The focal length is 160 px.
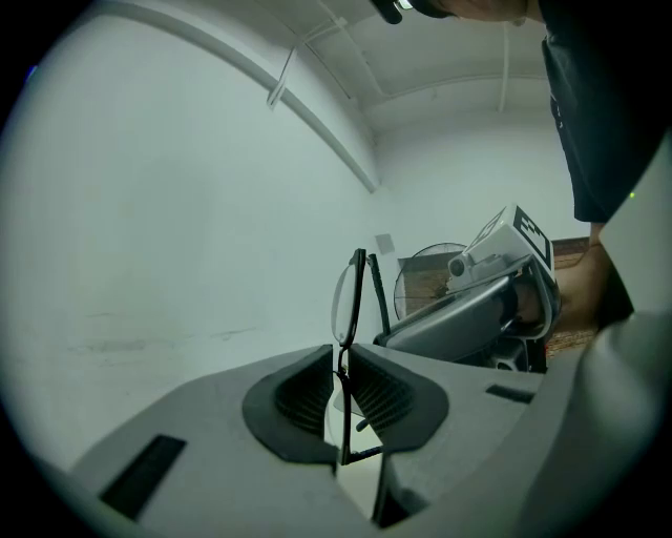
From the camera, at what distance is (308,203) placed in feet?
2.401

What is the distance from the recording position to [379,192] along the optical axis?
1611 millimetres

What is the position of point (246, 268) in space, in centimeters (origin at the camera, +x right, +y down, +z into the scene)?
(-28.0, 0.2, 45.6)

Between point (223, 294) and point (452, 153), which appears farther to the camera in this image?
point (452, 153)

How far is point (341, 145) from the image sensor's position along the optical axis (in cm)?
98.2

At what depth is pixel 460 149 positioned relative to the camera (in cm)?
129.3

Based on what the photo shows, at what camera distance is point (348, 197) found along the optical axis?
3.646 ft

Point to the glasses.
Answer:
(347, 306)

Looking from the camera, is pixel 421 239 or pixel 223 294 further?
pixel 421 239

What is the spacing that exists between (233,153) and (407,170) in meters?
1.815

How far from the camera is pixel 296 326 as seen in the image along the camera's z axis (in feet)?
1.979

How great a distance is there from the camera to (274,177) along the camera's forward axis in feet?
1.853

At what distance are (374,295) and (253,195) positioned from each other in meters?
1.167

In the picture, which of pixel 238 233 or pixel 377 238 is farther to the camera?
pixel 377 238

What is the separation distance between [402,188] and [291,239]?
153.5cm

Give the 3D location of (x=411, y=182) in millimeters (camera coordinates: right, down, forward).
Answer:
(831, -952, 1550)

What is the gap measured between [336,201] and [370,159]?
3.435 ft

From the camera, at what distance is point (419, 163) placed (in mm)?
1523
